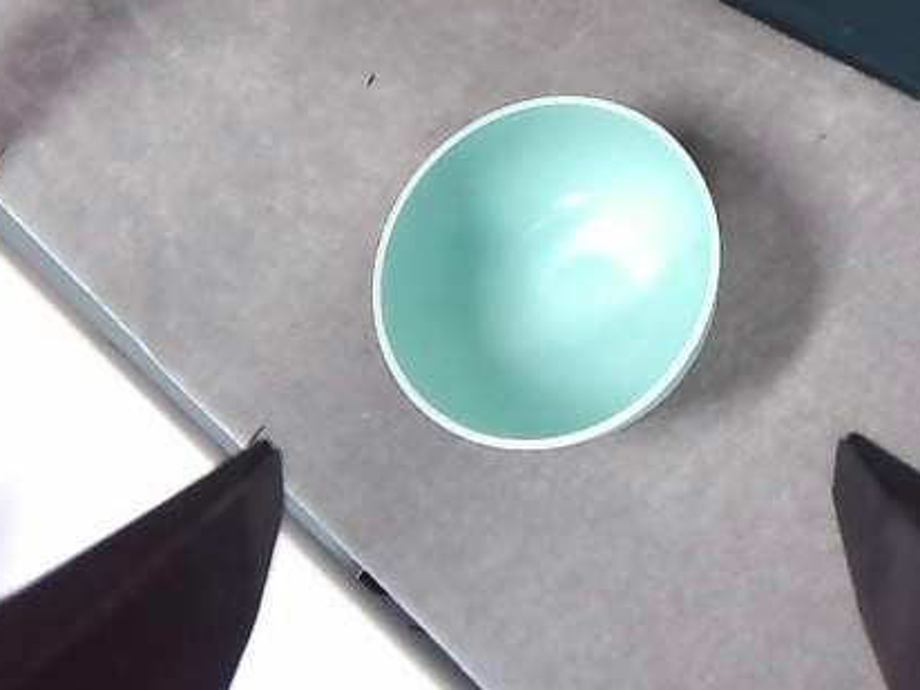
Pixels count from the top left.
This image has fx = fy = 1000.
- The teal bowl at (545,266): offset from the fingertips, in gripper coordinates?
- 0.2 inches to the left, 3.1 inches down, 9.6 inches forward
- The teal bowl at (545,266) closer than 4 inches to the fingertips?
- nope
